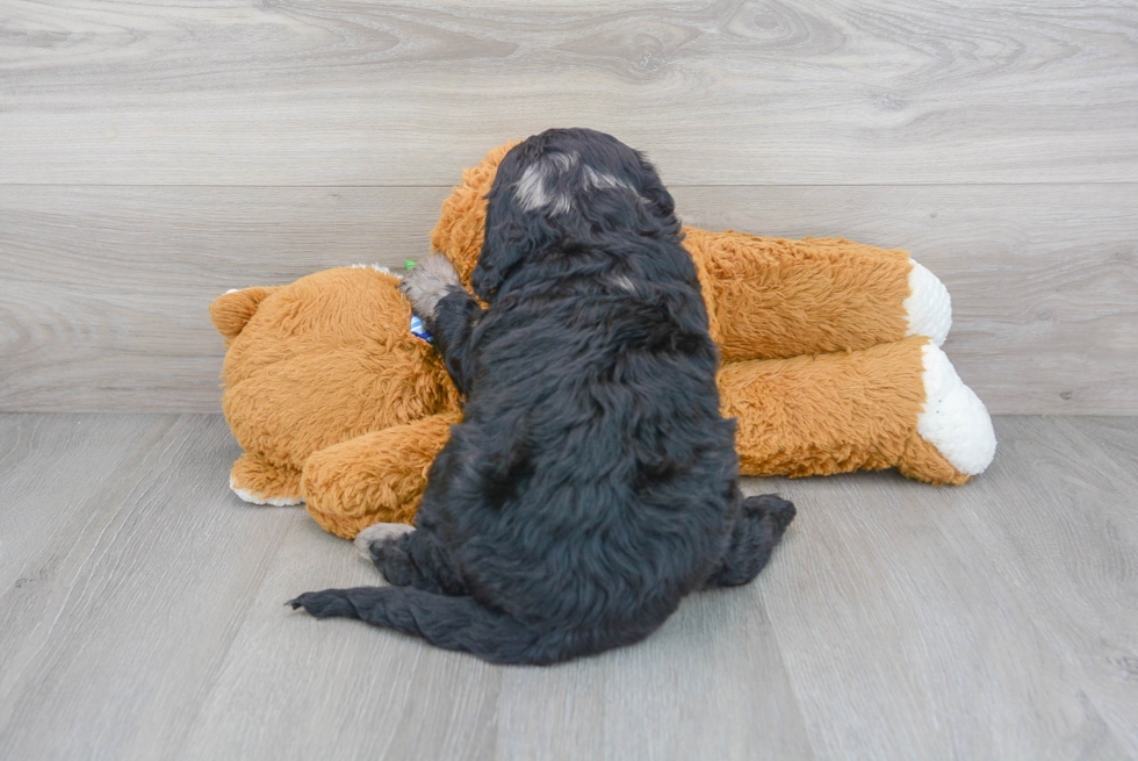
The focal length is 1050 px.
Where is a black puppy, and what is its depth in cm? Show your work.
Pixel: (569, 426)
Opposite edges: (537, 659), (611, 138)
Span in pixels = sqrt((611 - 537)^2 + (659 - 138)^2) = 526 px
True span: about 31.7 cm
Depth = focal length * true span / span in pixels = 1050 * 31.7 / 526 = 63.3 cm
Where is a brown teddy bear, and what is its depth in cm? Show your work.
Pixel: (768, 331)
Opposite edges: (228, 389), (948, 360)
Span in pixels = sqrt((948 - 228)^2 + (389 - 360)^2) = 721 px
True span: about 54.1 cm
Depth = focal length * true span / span in pixels = 1050 * 54.1 / 721 = 78.8 cm
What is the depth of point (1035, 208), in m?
0.860
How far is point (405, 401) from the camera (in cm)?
77.1
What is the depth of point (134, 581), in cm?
70.2
